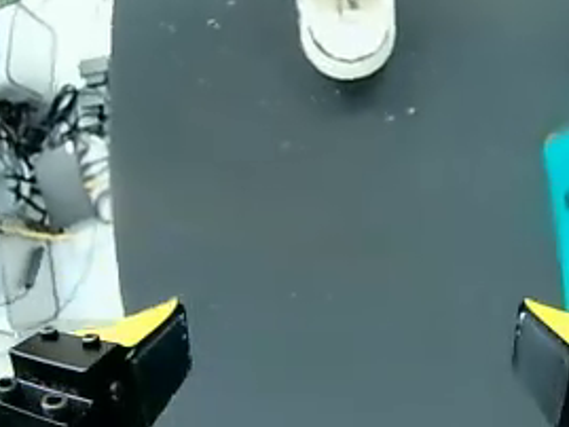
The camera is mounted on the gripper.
camera range to the spot at (x=451, y=81) (m)	0.355
further back: the spot at (x=1, y=17) or the spot at (x=551, y=208)	spot at (x=1, y=17)
estimated depth of the spot at (x=432, y=351) (m)	0.351
the spot at (x=299, y=324) distance to camera (m)	0.362
the spot at (x=265, y=284) z-depth (m)	0.365
